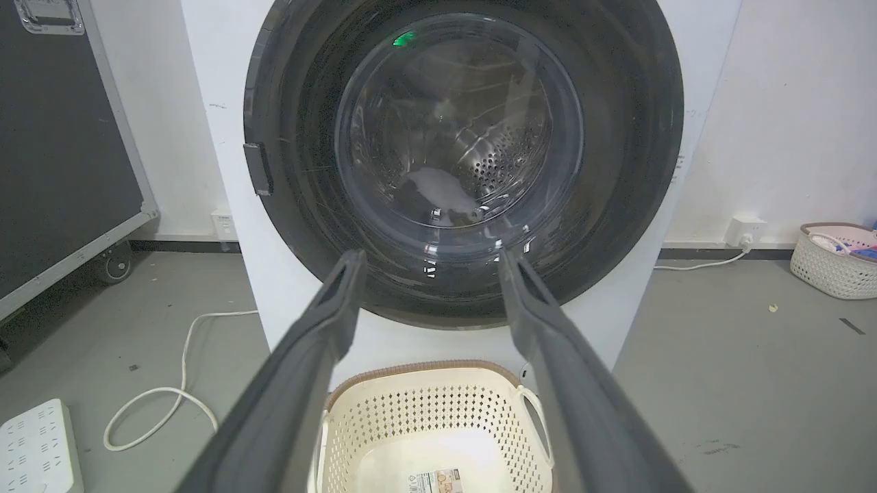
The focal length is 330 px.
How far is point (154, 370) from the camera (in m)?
0.710
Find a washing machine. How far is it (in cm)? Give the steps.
Location: (442, 132)
Edges: (227, 193), (679, 193)
Size in the image = 679 - 227 = 452 px
True size ≈ 60.1 cm
Distance = focal length × true size / size in the image = 330 × 60.1 / 452 = 43.9 cm
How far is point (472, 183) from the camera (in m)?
0.480
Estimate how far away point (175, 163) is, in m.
0.998
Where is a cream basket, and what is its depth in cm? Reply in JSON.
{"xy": [427, 430], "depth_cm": 58.3}
